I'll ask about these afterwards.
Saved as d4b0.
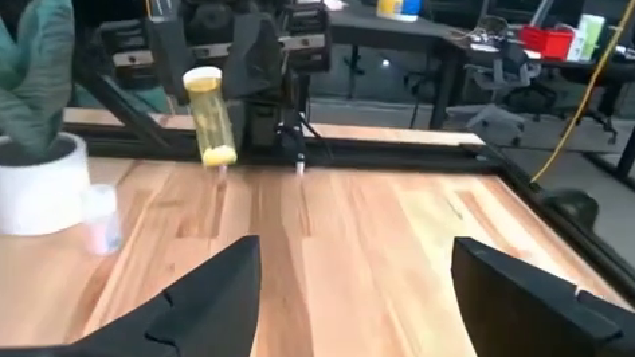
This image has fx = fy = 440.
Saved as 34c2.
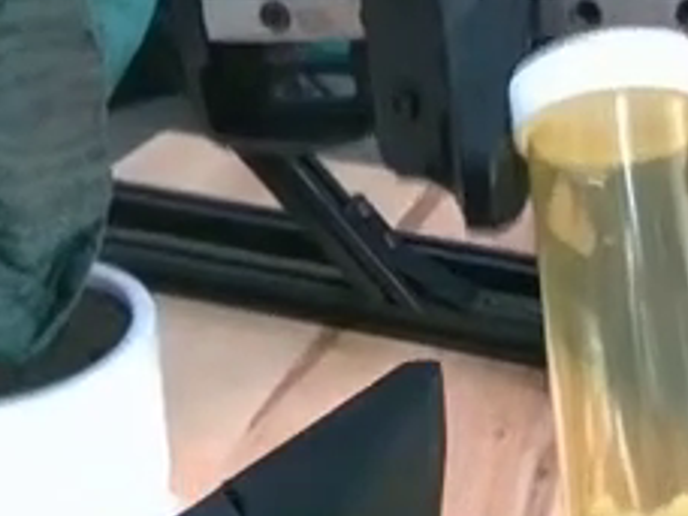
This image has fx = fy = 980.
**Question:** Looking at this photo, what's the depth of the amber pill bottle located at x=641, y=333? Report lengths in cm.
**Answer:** 10.7 cm.

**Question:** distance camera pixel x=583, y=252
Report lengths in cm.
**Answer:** 11.1 cm.

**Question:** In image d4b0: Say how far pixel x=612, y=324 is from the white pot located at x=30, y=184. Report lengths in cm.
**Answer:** 46.0 cm.

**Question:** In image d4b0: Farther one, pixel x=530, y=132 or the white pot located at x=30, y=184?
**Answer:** Pixel x=530, y=132.

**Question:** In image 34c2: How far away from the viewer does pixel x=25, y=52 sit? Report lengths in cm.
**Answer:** 25.4 cm.

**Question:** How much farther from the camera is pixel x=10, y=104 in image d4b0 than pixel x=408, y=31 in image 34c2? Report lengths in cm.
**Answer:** 19.2 cm.

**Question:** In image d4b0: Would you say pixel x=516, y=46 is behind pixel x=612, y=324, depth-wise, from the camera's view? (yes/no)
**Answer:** Yes.

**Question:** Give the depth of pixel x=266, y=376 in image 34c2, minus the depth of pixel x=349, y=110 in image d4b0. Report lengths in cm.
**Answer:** -297.7 cm.

